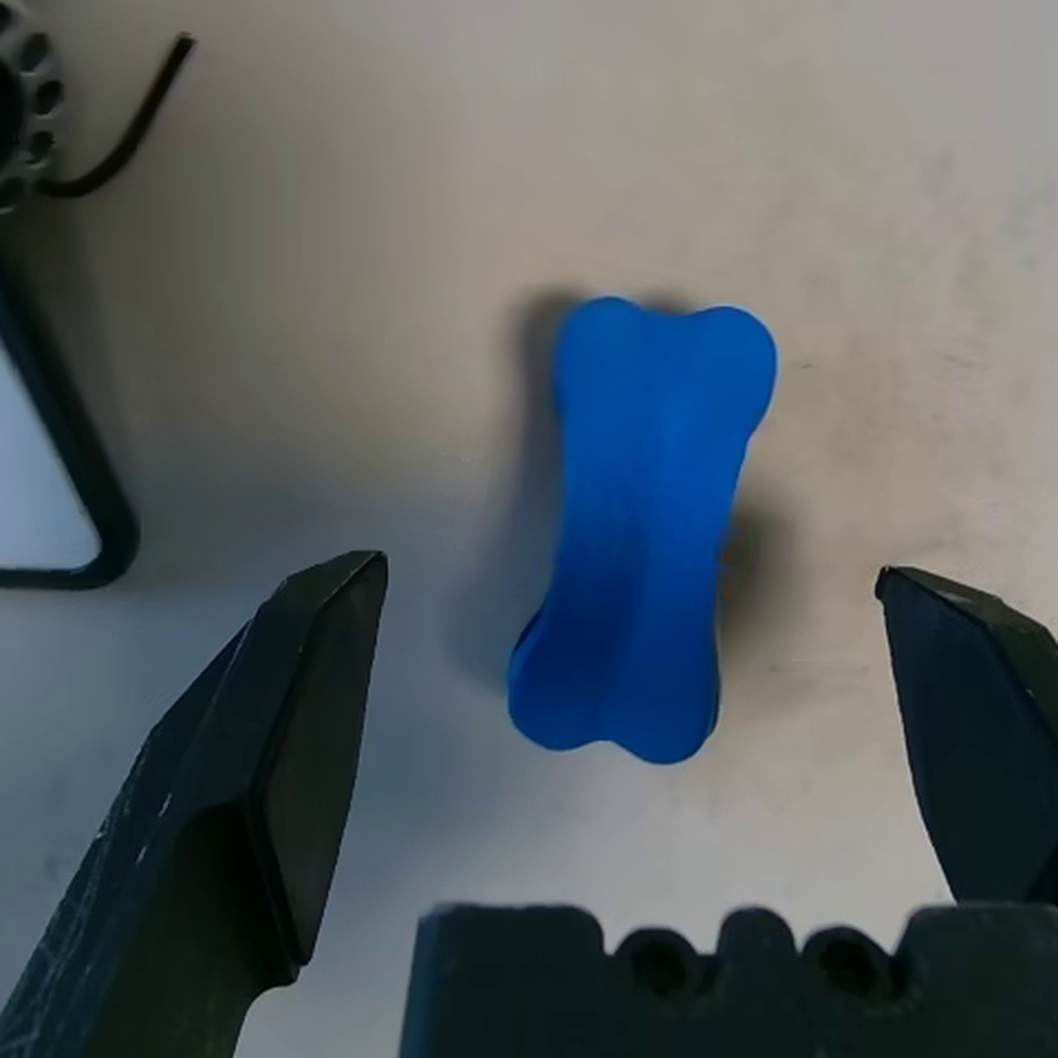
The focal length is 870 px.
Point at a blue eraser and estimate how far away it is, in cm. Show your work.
Location: (644, 532)
Endpoints: (609, 740), (673, 314)
Span in pixels = sqrt((673 - 609)^2 + (740 - 314)^2) = 431 px
Real span: about 6.1 cm
Depth = focal length * real span / span in pixels = 870 * 6.1 / 431 = 12.3 cm
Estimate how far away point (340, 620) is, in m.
0.098
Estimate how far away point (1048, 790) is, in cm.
8.0
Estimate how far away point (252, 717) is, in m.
0.080
